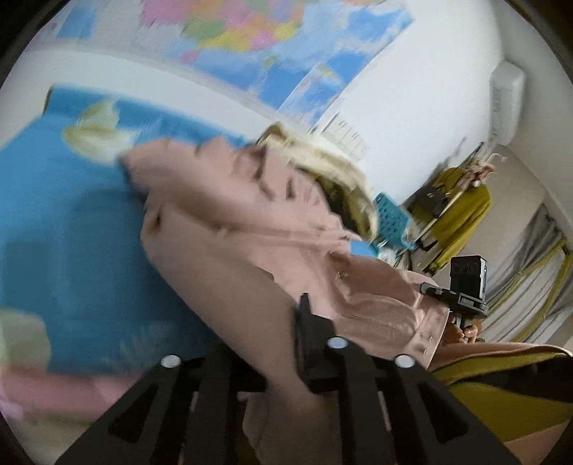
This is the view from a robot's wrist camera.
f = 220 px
<question>hey which is further back, the point at column 423, row 139 or the point at column 132, row 220</question>
<answer>the point at column 423, row 139</answer>
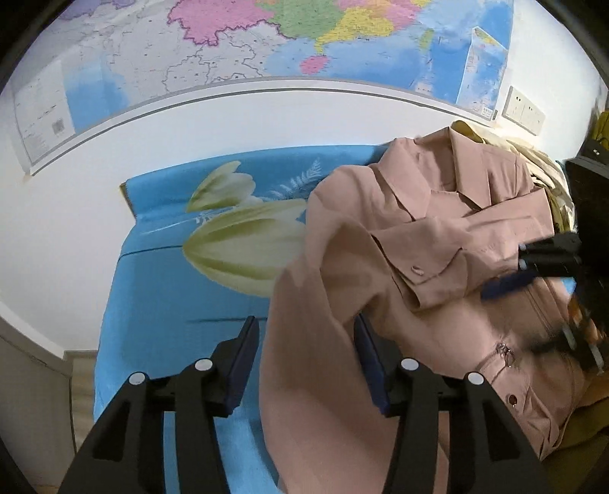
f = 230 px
<question>hey which is further back, the point at column 212, row 367 or the blue floral sheet @ column 171, row 304</question>
<answer>the blue floral sheet @ column 171, row 304</answer>
